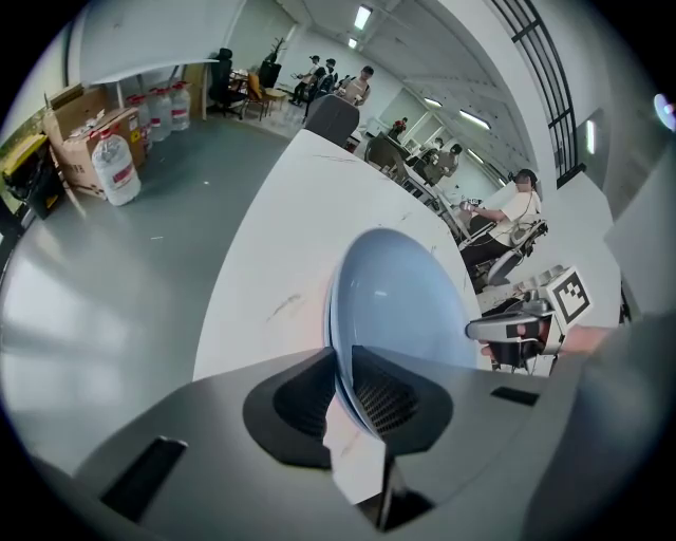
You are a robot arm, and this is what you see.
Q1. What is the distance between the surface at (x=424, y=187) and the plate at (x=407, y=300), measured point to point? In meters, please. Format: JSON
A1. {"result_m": 2.678}

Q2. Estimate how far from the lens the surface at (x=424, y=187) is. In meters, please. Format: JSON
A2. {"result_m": 2.173}

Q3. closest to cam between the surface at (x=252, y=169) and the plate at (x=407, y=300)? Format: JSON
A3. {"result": "plate at (x=407, y=300)"}

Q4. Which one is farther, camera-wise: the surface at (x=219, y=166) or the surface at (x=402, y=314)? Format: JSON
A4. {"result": "surface at (x=219, y=166)"}

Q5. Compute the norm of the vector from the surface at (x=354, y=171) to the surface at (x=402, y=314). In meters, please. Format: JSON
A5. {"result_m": 0.364}

